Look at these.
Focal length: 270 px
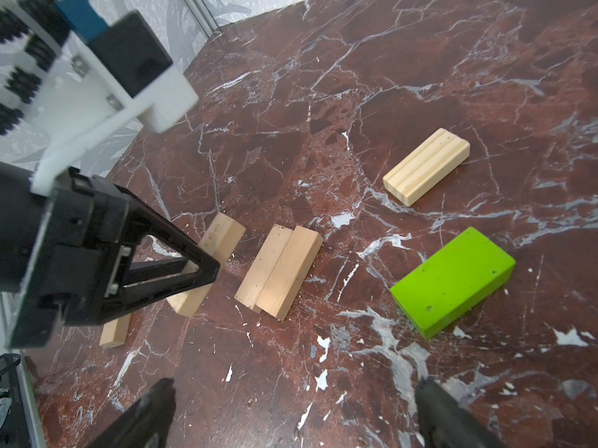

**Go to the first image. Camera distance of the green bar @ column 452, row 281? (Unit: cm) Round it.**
around 15 cm

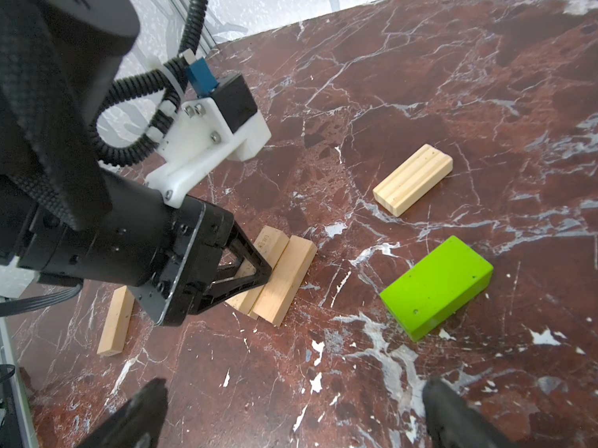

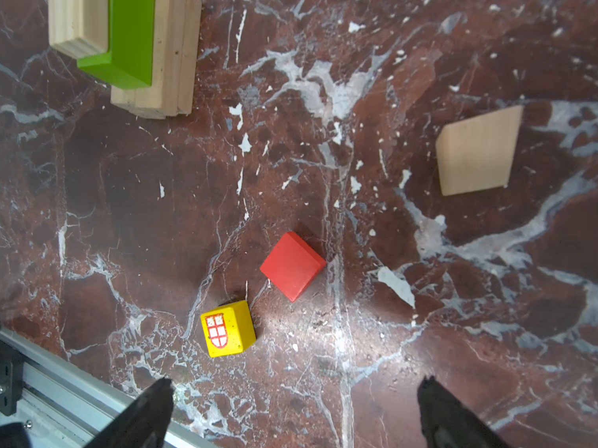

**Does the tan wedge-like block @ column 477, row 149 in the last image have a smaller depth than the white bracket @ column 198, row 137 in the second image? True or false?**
true

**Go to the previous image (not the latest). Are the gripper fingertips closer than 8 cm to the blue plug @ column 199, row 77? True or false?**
false

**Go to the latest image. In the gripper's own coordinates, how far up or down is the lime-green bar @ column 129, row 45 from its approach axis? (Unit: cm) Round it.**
11 cm up

